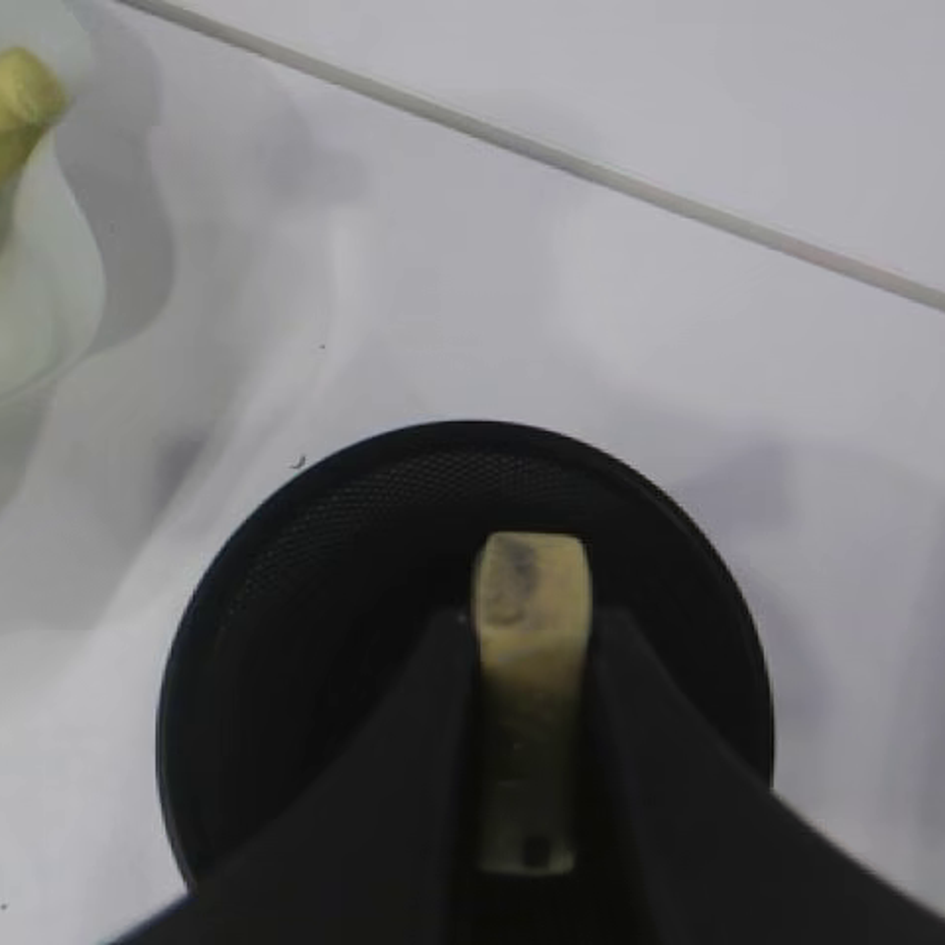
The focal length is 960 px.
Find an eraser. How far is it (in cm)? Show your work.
Pixel: (526, 690)
Opposite edges: (531, 534), (531, 877)
Apparent span = 877 - 534 = 343 px
Physical span ~ 3.8 cm
Distance = focal length * physical span / apparent span = 960 * 3.8 / 343 = 10.6 cm
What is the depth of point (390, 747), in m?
0.09
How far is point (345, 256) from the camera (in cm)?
27.0
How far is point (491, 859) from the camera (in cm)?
10.9
